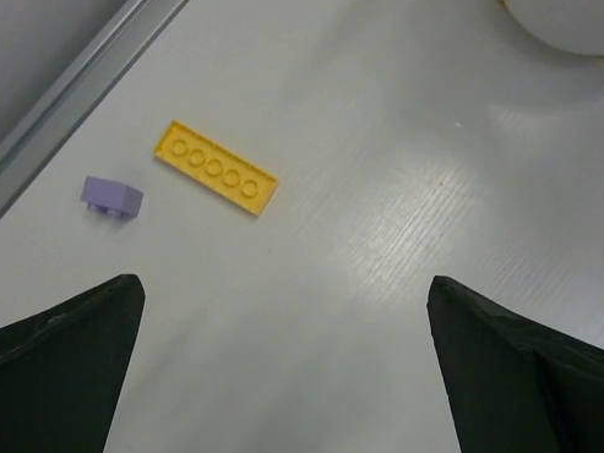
(1) Which side of the pale purple lego located at (108,196) would you tap to send it toward the middle of the picture, left or right?
Solution: left
(2) After turning this image 90 degrees to the left, is the long yellow lego located at (184,149) in the bottom or top half?
Solution: bottom
